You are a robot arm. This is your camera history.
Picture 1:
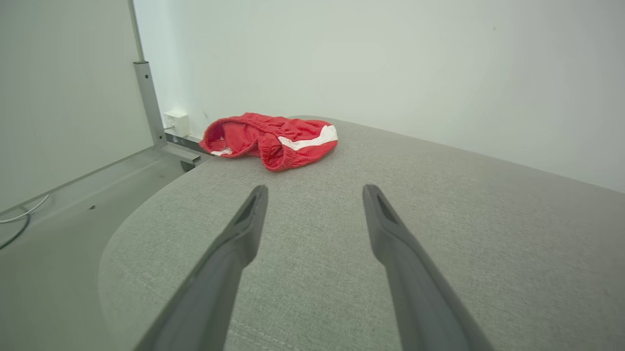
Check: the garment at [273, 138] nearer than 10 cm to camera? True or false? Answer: False.
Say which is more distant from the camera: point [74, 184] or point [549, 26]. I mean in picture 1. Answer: That would be point [74, 184].
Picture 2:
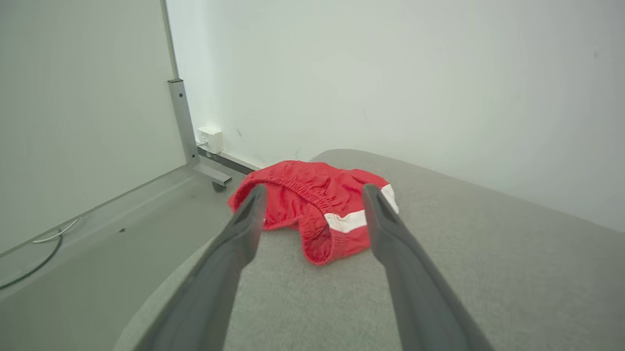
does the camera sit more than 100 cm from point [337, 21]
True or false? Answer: False.
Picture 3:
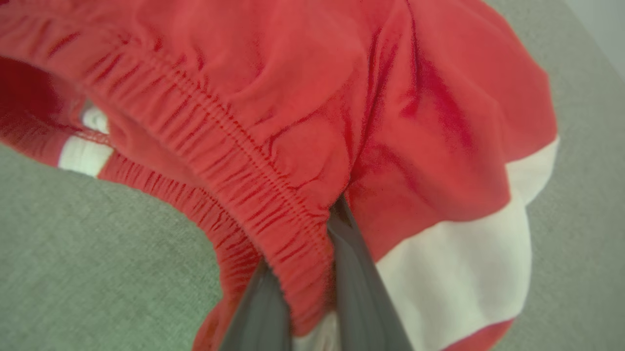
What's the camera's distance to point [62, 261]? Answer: Around 8.4 cm.
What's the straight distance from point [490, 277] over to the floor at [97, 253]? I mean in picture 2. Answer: Estimated: 87.1 cm.
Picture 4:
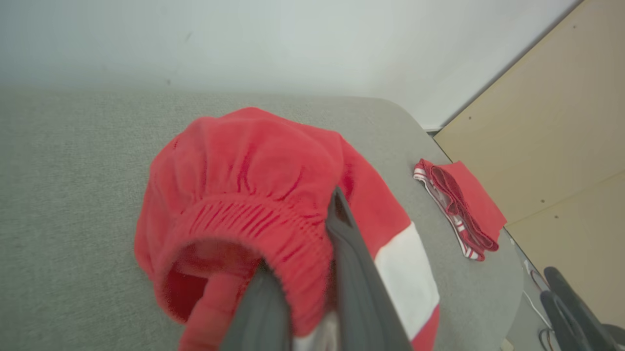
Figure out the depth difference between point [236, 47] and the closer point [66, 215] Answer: Around 27.6 cm, I think.
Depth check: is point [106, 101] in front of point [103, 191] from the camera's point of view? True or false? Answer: False.
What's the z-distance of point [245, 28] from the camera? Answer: 41.9 cm, roughly.
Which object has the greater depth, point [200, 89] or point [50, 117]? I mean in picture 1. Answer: point [200, 89]
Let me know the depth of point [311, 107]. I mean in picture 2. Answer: Estimated at 69.7 cm.
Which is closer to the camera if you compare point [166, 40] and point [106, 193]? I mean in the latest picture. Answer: Point [106, 193] is the nearer one.
